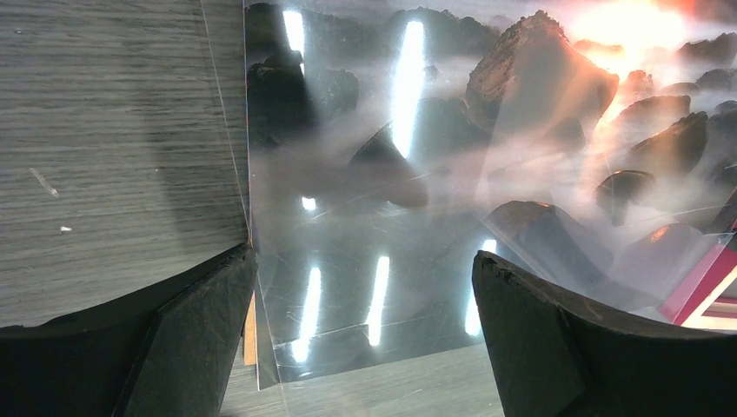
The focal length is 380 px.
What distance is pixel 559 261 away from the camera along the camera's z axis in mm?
221

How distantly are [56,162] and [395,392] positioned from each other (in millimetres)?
217

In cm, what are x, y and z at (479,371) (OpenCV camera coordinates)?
(7.8, 11.5, 26.4)

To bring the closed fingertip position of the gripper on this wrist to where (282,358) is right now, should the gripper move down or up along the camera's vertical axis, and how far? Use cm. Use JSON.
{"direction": "down", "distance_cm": 5.8}

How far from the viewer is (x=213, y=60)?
11.5cm

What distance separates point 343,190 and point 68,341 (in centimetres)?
10.4

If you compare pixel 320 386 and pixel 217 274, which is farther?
pixel 320 386

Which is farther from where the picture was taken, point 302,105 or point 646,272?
point 646,272

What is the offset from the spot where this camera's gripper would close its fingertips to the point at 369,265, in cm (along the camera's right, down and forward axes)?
(0.4, 0.8, 2.7)

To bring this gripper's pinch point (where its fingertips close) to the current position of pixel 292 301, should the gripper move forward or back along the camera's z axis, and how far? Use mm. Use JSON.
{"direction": "forward", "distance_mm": 24}

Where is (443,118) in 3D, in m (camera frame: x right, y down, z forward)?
(0.030, -0.036, 0.148)

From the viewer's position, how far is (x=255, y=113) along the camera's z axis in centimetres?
12.6

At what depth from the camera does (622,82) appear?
0.545 ft

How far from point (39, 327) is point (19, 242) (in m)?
0.083

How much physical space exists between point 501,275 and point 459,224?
0.068 meters

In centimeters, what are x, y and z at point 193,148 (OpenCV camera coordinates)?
(-5.9, -2.1, 12.6)

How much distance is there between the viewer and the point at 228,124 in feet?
0.414

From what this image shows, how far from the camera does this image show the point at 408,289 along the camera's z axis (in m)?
0.194

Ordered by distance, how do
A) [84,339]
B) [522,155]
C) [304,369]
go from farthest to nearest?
1. [304,369]
2. [522,155]
3. [84,339]

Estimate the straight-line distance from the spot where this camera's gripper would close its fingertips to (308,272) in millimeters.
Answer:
31

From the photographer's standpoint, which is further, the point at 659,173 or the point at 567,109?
the point at 659,173

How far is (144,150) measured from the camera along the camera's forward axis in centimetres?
12.2

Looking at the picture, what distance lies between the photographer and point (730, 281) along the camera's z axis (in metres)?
0.279

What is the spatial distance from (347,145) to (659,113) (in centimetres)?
15.8

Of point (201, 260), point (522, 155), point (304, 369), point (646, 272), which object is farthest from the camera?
point (646, 272)

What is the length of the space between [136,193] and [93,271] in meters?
0.037

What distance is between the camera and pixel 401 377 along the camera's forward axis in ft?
0.771
